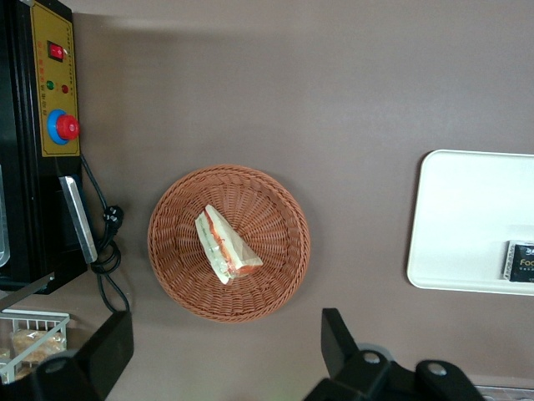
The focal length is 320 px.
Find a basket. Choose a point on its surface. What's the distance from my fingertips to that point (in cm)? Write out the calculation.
Where the fingertips would meet: pixel (245, 308), depth ≈ 16.3 cm
Basket: pixel (264, 213), depth ≈ 61.4 cm
Ahead = object depth - fingertip depth = 61.4 - 16.3 = 45.1 cm
Right of the fingertips ≈ 0.2 cm
Down from the fingertips ≈ -3.6 cm
Distance = √(ahead² + right² + down²) = √(45.1² + 0.2² + (-3.6)²) = 45.2 cm
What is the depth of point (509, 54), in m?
0.553
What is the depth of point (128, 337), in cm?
14.2
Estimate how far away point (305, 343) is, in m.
0.663
